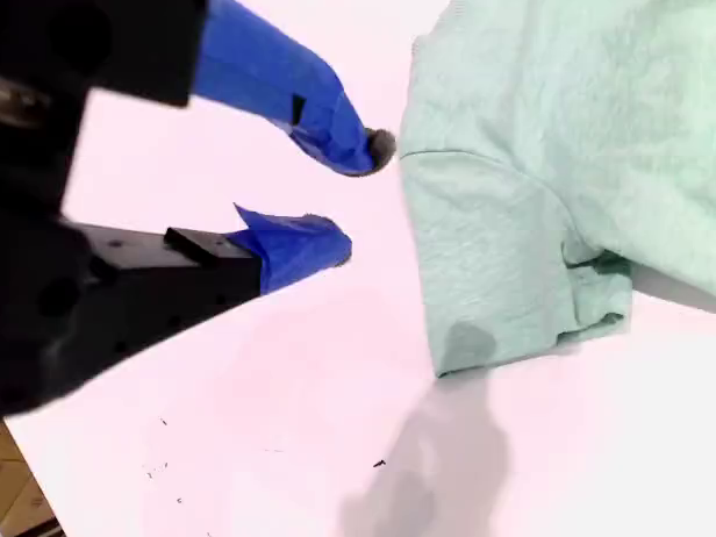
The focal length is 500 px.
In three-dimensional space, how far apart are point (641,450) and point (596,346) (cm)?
approximately 3.0 cm
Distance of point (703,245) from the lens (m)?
approximately 0.123 m
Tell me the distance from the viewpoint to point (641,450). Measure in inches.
approximately 5.0 in
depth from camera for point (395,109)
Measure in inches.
approximately 8.4 in
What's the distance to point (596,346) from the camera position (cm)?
approximately 14.0 cm
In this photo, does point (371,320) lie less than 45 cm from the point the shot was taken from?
yes
